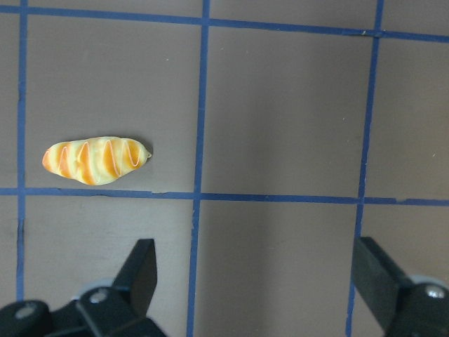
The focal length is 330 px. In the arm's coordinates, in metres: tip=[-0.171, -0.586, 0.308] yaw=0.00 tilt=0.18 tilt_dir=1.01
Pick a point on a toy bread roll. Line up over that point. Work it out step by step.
Toy bread roll: at (96, 160)
Going straight down, the gripper lands at: (223, 182)
Error right in the picture ~ -0.162 m
Error up in the picture ~ 0.036 m
Picture right, in the arm's axes = (cos(yaw), sin(yaw)) = (cos(0.00), sin(0.00)) = (1.000, 0.000)
Picture up, in the arm's axes = (-sin(yaw), cos(yaw)) = (0.000, 1.000)
Move = error right * picture right + error up * picture up = -0.162 * (1.000, 0.000) + 0.036 * (0.000, 1.000) = (-0.162, 0.036) m
New position = tip + move = (-0.171, -0.586) + (-0.162, 0.036) = (-0.333, -0.550) m
Length of the move = sqrt((-0.162)**2 + 0.036**2) = 0.166 m
Lined up already (within 0.02 m)? 0.166 >= 0.02, so no
